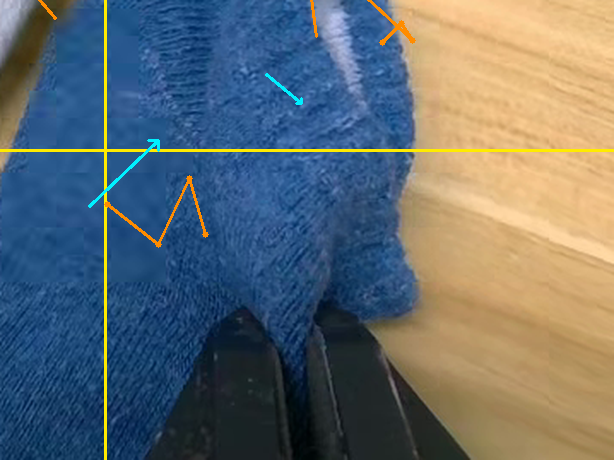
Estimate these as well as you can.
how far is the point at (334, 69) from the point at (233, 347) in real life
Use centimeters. approx. 4.6 centimeters
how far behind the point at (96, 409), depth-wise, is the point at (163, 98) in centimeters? approx. 2.4 centimeters
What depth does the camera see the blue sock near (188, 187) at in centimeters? approx. 10.7 centimeters
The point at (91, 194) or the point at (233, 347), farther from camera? the point at (91, 194)
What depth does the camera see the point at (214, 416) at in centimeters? approx. 6.9 centimeters
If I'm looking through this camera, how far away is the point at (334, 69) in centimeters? approx. 10.1 centimeters
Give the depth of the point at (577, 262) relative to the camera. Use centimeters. approx. 13.2 centimeters
